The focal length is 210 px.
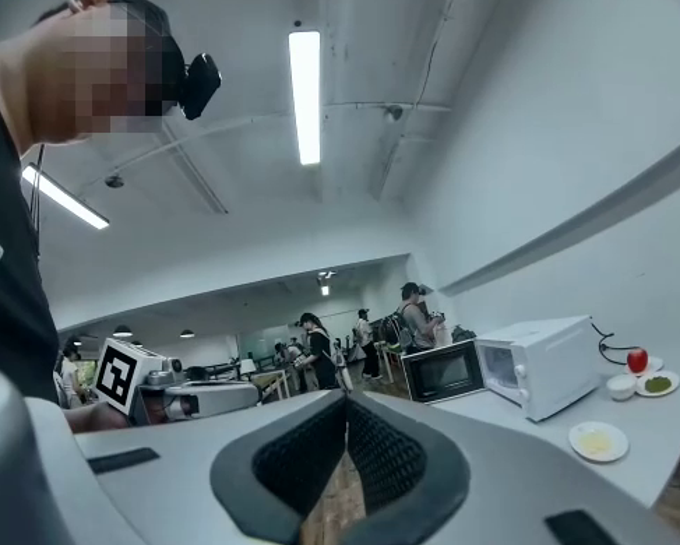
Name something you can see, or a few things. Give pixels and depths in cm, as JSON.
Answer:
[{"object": "microwave", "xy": [543, 364], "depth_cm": 42.4}]

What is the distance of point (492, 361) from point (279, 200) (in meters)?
3.490

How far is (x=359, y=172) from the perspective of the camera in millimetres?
3067

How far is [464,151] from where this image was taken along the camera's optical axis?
184.5cm

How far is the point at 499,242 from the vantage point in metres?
1.698

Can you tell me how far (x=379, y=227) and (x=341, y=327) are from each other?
2600 mm

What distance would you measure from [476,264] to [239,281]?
3209mm

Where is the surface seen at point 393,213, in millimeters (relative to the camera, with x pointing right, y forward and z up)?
(895, 3481, 1022)

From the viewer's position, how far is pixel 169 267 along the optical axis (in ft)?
9.897

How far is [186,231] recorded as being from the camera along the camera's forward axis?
10.374 feet

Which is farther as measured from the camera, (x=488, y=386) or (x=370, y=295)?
(x=370, y=295)

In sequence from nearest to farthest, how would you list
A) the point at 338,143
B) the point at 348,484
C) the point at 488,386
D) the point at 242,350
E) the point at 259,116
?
the point at 488,386, the point at 348,484, the point at 259,116, the point at 338,143, the point at 242,350

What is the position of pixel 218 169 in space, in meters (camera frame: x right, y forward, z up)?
(-1.627, 2.510, 1.389)

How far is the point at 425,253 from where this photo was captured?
3.215 metres

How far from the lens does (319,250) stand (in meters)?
3.251

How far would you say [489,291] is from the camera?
2.083m

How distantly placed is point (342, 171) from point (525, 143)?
231.7 centimetres

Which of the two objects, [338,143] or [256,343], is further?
[256,343]
